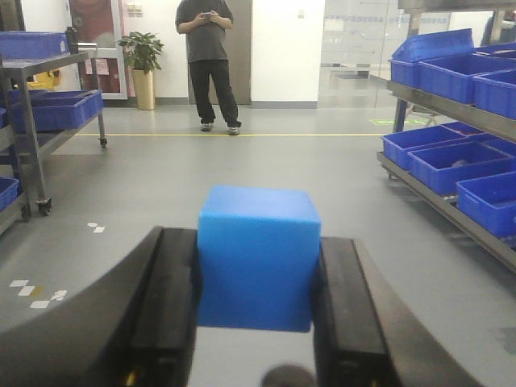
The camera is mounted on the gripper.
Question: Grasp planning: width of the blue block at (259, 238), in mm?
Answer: My estimate is 31 millimetres.

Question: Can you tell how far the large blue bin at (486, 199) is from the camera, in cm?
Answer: It's roughly 196 centimetres from the lens.

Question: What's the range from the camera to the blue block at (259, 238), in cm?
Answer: Close to 10 centimetres.

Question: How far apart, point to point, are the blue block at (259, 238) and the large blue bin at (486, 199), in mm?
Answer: It comes to 2193 millimetres.

